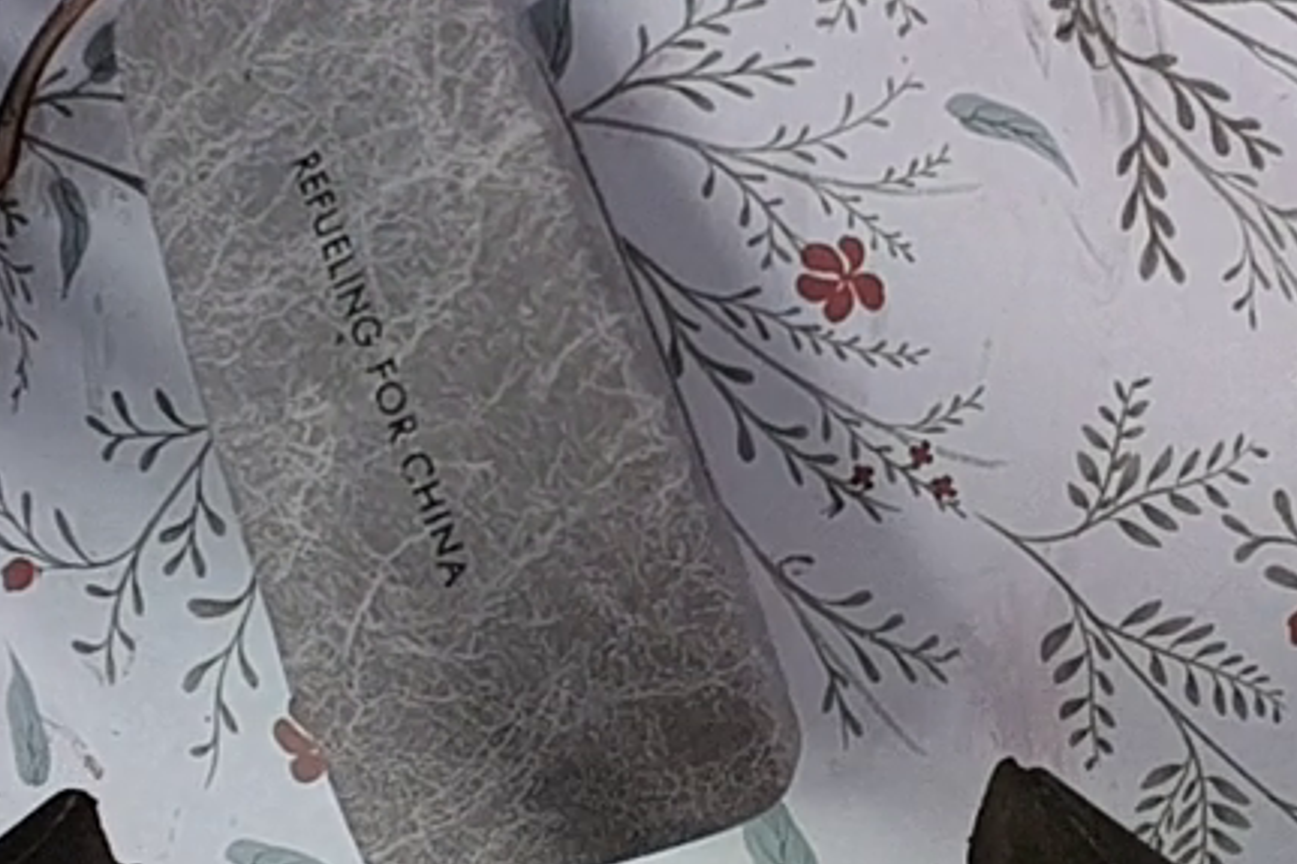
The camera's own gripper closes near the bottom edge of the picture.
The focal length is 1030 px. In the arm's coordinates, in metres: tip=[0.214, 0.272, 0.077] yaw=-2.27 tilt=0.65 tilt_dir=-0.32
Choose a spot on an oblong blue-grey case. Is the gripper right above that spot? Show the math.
Oblong blue-grey case: at (522, 627)
Going straight down, the gripper lands at: (620, 765)
Error right in the image ~ -0.013 m
Error up in the image ~ 0.019 m
Image right, in the arm's axes = (cos(yaw), sin(yaw)) = (cos(-2.27), sin(-2.27)) = (-0.644, -0.765)
Image up, in the arm's axes = (-sin(yaw), cos(yaw)) = (0.765, -0.644)
Move = error right * image right + error up * image up = -0.013 * (-0.644, -0.765) + 0.019 * (0.765, -0.644) = (0.023, -0.002) m
Goal = tip + move = (0.214, 0.272) + (0.023, -0.002) = (0.237, 0.270) m
Length of the move = sqrt(0.023**2 + (-0.002)**2) = 0.023 m
Lined up (within 0.02 m)? 0.023 >= 0.02, so no
